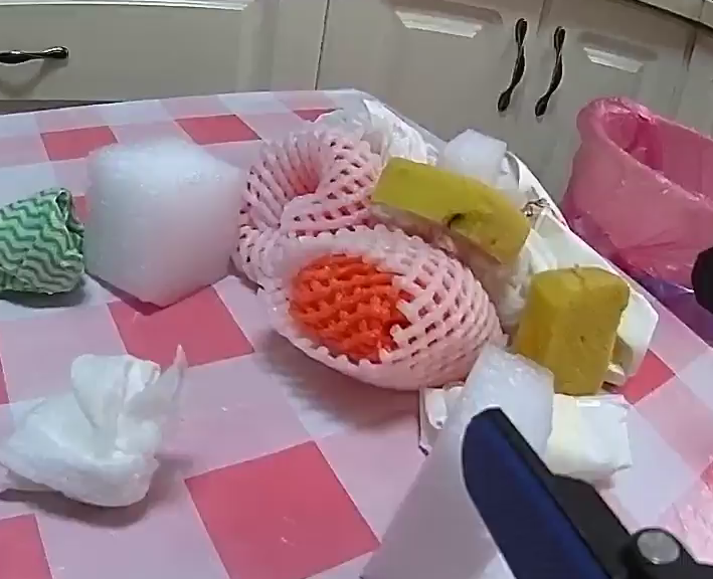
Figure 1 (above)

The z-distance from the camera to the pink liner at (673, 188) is 0.391 m.
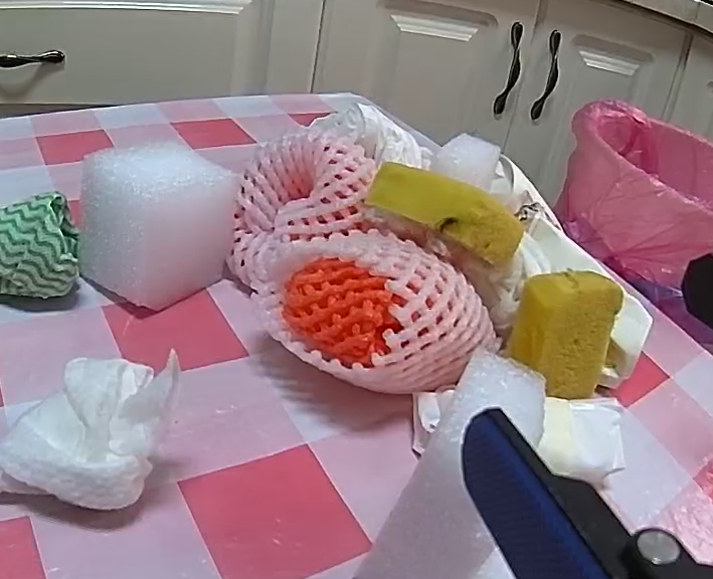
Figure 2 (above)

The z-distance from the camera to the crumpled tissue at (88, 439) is 0.186 m.
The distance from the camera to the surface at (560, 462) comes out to 0.247 m.
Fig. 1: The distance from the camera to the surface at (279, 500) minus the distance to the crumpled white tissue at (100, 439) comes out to 0.040 m.
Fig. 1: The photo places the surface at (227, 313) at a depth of 0.307 m.
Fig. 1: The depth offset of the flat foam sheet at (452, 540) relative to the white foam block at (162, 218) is -0.084 m.
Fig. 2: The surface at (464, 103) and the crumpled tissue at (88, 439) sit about 0.729 m from each other.
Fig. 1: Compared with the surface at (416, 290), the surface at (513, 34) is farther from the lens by 0.531 m.
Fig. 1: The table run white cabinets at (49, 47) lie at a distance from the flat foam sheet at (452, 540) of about 0.680 m.
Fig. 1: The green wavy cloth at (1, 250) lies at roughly 0.256 m from the camera.
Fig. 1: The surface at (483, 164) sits 0.328 m from the camera.
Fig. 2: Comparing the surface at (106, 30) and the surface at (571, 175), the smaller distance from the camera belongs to the surface at (571, 175).
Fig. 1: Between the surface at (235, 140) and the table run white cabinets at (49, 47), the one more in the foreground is the surface at (235, 140).
